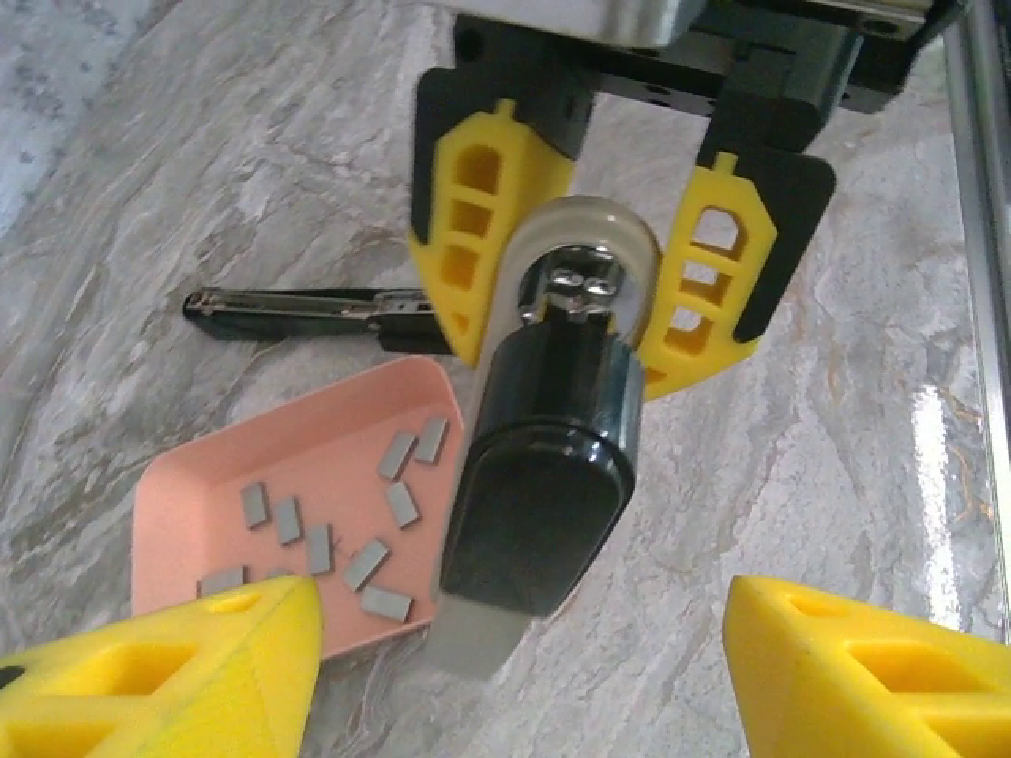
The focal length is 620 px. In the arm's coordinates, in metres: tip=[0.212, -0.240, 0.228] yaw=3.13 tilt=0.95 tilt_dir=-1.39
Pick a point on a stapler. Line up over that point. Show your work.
Stapler: at (537, 474)
Going straight down, the gripper lands at: (645, 669)
Error right in the picture ≈ 0.006 m, after correcting for the viewing angle (in raw pixels, the point is left of the landing spot)
Error up in the picture ≈ 0.018 m
Picture right, in the arm's axes = (cos(yaw), sin(yaw)) = (cos(3.13), sin(3.13)) = (-1.000, 0.012)
Picture up, in the arm's axes = (-sin(yaw), cos(yaw)) = (-0.012, -1.000)
Move = error right * picture right + error up * picture up = 0.006 * (-1.000, 0.012) + 0.018 * (-0.012, -1.000) = (-0.006, -0.018) m
New position = tip + move = (0.212, -0.240) + (-0.006, -0.018) = (0.206, -0.258) m
Distance to move = sqrt((-0.006)^2 + (-0.018)^2) = 0.019 m
Lined up before the move (within 0.02 m)? 0.019 < 0.02, so yes
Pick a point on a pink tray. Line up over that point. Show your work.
Pink tray: at (190, 490)
Going straight down, the gripper lands at: (645, 669)
Error right in the picture ≈ -0.247 m
Error up in the picture ≈ 0.094 m
Picture right, in the arm's axes = (cos(yaw), sin(yaw)) = (cos(3.13), sin(3.13)) = (-1.000, 0.012)
Picture up, in the arm's axes = (-sin(yaw), cos(yaw)) = (-0.012, -1.000)
Move = error right * picture right + error up * picture up = -0.247 * (-1.000, 0.012) + 0.094 * (-0.012, -1.000) = (0.246, -0.097) m
New position = tip + move = (0.212, -0.240) + (0.246, -0.097) = (0.458, -0.337) m
Distance to move = sqrt(0.246^2 + (-0.097)^2) = 0.264 m
Lined up before the move (within 0.02 m)? 0.264 >= 0.02, so no
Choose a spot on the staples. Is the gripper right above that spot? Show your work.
Staples: at (402, 504)
Going straight down, the gripper lands at: (645, 669)
Error right in the picture ≈ -0.119 m
Error up in the picture ≈ 0.080 m
Picture right, in the arm's axes = (cos(yaw), sin(yaw)) = (cos(3.13), sin(3.13)) = (-1.000, 0.012)
Picture up, in the arm's axes = (-sin(yaw), cos(yaw)) = (-0.012, -1.000)
Move = error right * picture right + error up * picture up = -0.119 * (-1.000, 0.012) + 0.080 * (-0.012, -1.000) = (0.118, -0.081) m
New position = tip + move = (0.212, -0.240) + (0.118, -0.081) = (0.330, -0.321) m
Distance to move = sqrt(0.118^2 + (-0.081)^2) = 0.143 m
Lined up (within 0.02 m)? 0.143 >= 0.02, so no
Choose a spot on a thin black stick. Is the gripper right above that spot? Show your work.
Thin black stick: at (293, 308)
Going straight down, the gripper lands at: (645, 669)
Error right in the picture ≈ -0.192 m
Error up in the picture ≈ 0.202 m
Picture right, in the arm's axes = (cos(yaw), sin(yaw)) = (cos(3.13), sin(3.13)) = (-1.000, 0.012)
Picture up, in the arm's axes = (-sin(yaw), cos(yaw)) = (-0.012, -1.000)
Move = error right * picture right + error up * picture up = -0.192 * (-1.000, 0.012) + 0.202 * (-0.012, -1.000) = (0.190, -0.204) m
New position = tip + move = (0.212, -0.240) + (0.190, -0.204) = (0.402, -0.444) m
Distance to move = sqrt(0.190^2 + (-0.204)^2) = 0.279 m
Lined up (within 0.02 m)? 0.279 >= 0.02, so no
